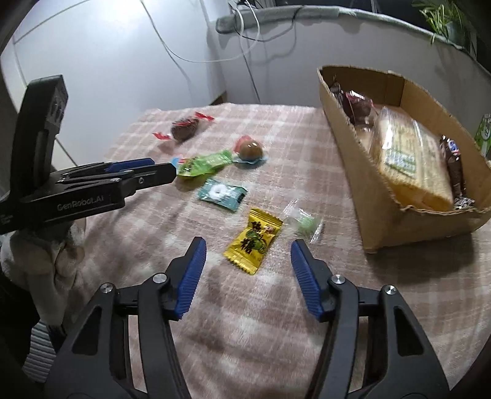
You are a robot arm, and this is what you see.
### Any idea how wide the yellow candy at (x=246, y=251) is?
23 millimetres.

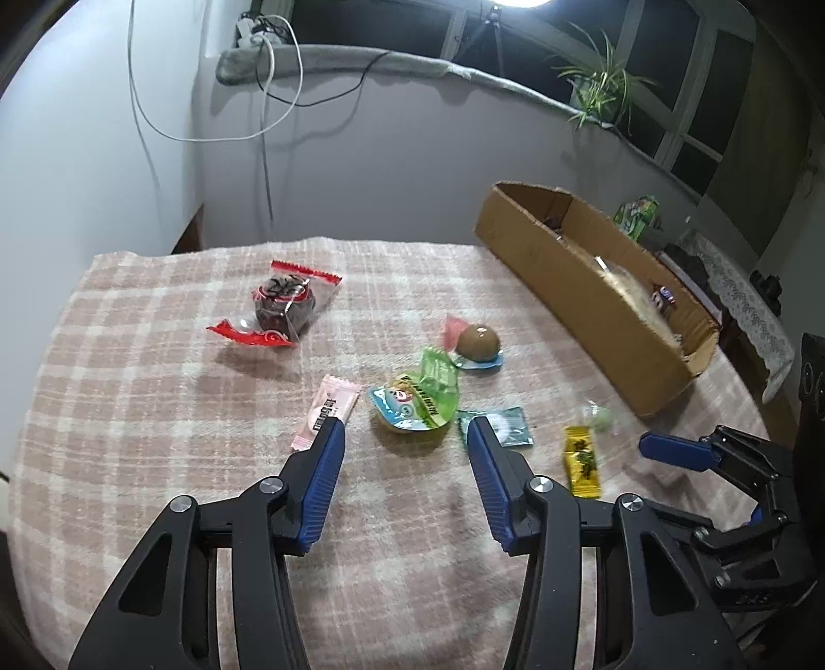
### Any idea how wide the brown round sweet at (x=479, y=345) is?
27 millimetres.

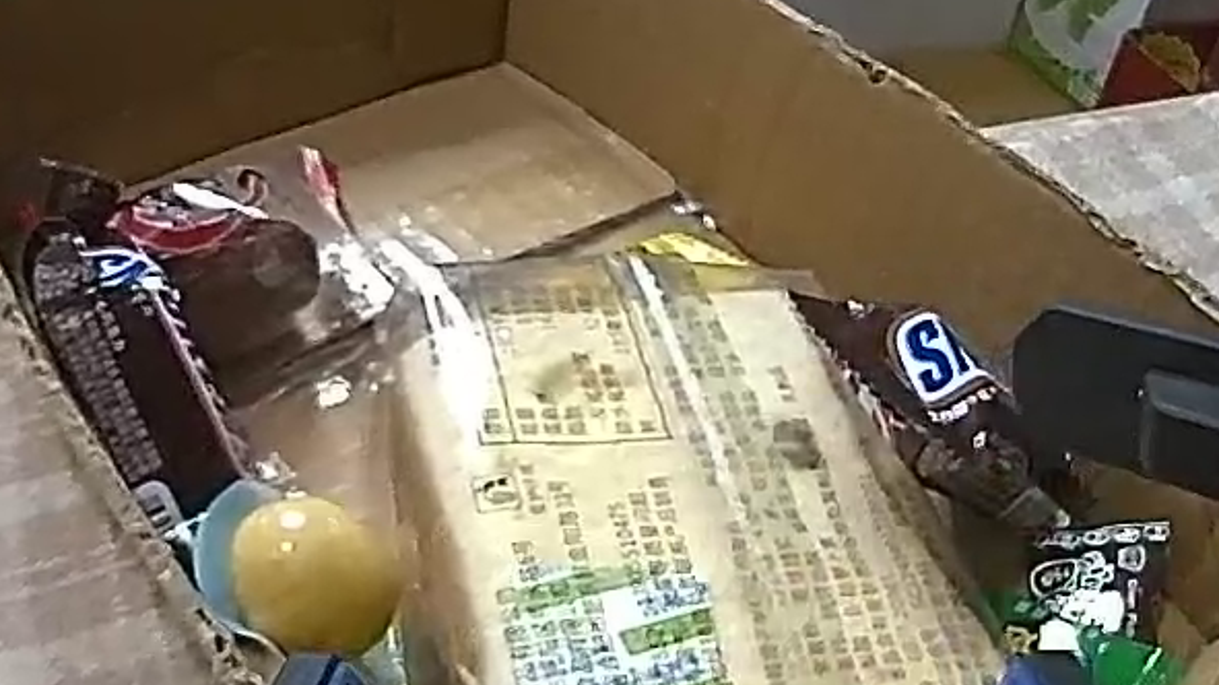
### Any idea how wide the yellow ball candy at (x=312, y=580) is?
26 millimetres.

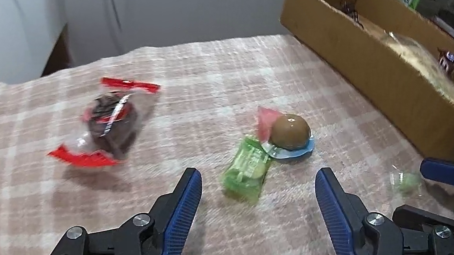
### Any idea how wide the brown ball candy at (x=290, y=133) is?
27 millimetres.

